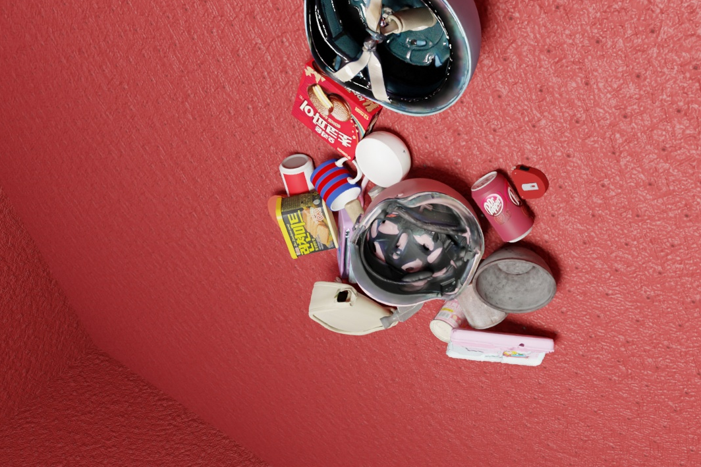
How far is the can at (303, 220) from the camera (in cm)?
127.2
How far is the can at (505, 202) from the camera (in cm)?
102.2
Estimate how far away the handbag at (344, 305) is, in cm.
141.0
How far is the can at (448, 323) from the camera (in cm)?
128.7
